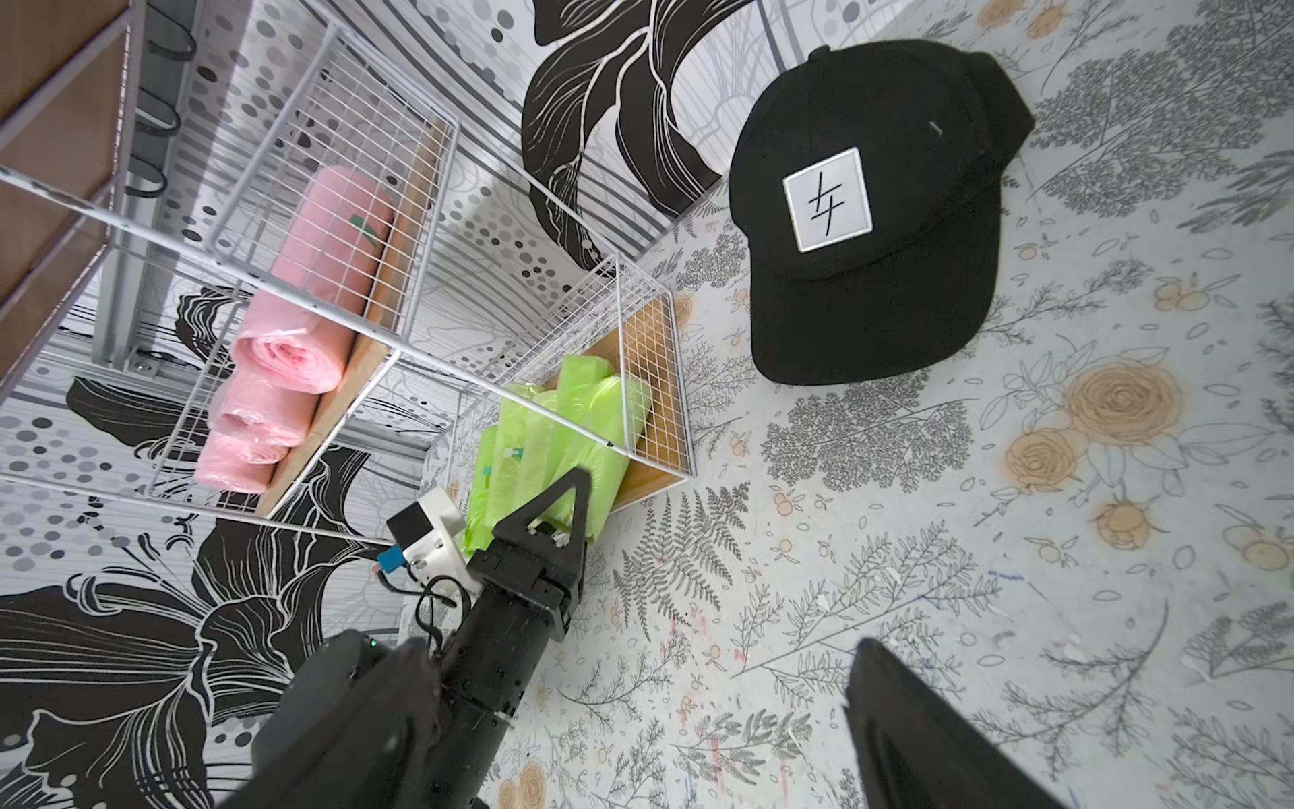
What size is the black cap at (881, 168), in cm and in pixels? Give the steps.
Physical span ≈ 19.5 cm
Edges: (869, 44), (902, 372)
Apparent span = sqrt((902 - 869)^2 + (372 - 44)^2) = 330 px
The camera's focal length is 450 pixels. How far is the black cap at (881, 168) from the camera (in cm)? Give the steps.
Depth = focal length * physical span / apparent span = 450 * 19.5 / 330 = 26.6 cm
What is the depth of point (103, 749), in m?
0.49
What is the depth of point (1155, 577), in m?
0.20
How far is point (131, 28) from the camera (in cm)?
26.5
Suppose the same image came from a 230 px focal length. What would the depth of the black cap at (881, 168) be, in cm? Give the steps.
Depth = focal length * physical span / apparent span = 230 * 19.5 / 330 = 13.6 cm
